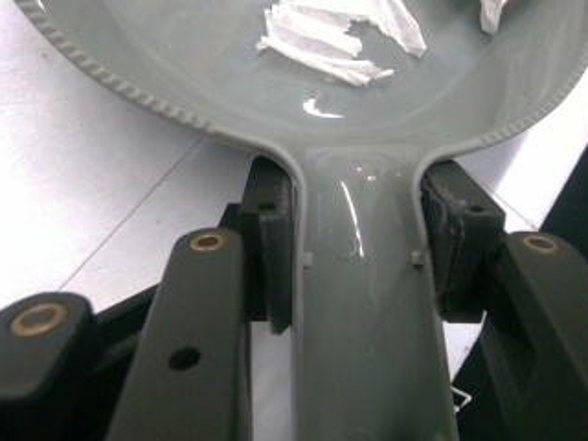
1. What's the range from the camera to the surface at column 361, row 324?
It's 8.2 cm away.
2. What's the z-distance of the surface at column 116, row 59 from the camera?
About 9.5 cm.
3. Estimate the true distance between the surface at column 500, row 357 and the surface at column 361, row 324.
roughly 2.7 cm
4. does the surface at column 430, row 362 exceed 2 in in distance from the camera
yes
